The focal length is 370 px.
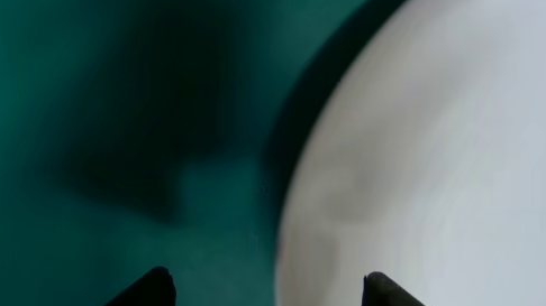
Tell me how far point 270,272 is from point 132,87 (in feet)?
0.242

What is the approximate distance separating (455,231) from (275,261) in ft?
0.199

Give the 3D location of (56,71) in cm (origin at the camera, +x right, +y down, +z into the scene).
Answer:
(-5.9, -2.3, 9.9)

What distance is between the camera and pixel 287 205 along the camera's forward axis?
0.116 meters

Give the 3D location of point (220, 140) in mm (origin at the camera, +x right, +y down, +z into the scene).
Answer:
(-16, -4, 109)

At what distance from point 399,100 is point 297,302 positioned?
0.242 ft

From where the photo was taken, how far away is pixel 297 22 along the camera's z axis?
102mm

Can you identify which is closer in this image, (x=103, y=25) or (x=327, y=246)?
(x=103, y=25)

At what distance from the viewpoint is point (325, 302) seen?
12.2 centimetres

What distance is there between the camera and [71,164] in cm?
10.7

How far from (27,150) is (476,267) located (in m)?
0.149

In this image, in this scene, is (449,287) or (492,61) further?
(449,287)

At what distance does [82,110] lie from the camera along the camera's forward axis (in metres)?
0.103

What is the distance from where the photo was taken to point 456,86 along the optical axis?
10.7cm

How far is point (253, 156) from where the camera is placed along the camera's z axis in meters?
0.112

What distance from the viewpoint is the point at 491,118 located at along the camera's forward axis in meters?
0.110

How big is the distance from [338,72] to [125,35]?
0.198 feet

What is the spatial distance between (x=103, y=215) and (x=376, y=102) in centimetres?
9.0

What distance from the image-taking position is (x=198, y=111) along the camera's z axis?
10.6cm

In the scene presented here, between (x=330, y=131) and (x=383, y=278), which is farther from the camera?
(x=330, y=131)

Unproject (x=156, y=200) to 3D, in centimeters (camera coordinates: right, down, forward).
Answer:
(-3.6, 1.5, 11.3)
